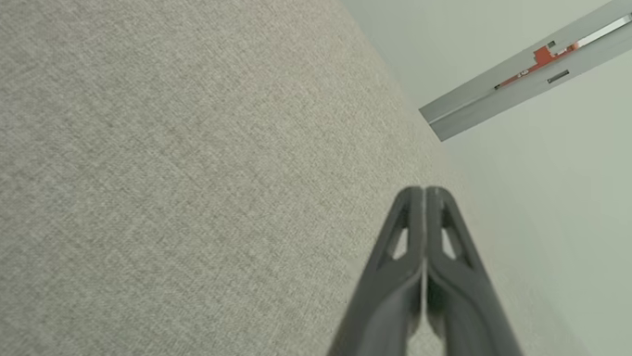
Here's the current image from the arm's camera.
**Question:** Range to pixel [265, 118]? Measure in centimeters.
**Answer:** 25.4 centimeters

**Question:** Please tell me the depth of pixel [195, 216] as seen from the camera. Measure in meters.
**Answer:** 0.200 meters

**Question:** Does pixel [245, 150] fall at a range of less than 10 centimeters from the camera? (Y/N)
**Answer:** N

